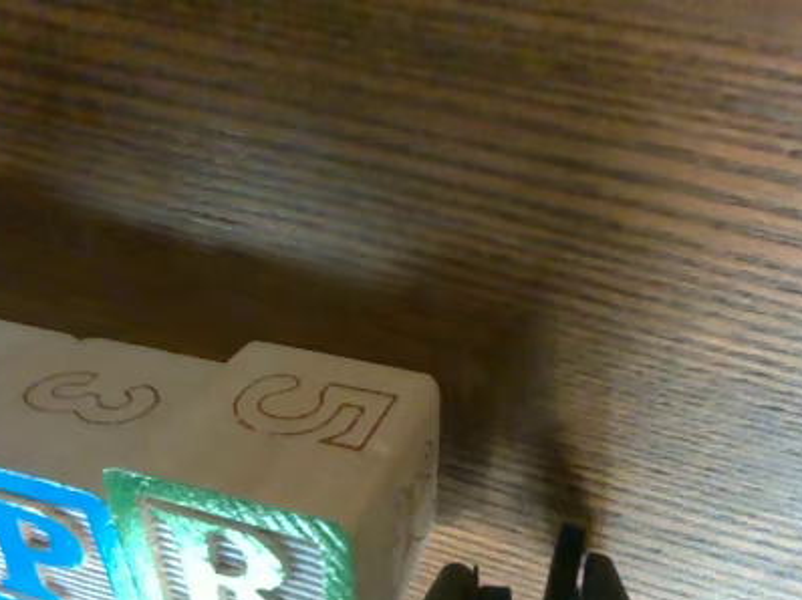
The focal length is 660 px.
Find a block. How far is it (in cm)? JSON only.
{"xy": [273, 502], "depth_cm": 7.0}
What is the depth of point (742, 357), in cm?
7.9
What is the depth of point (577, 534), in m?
0.095
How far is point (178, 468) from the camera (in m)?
0.074
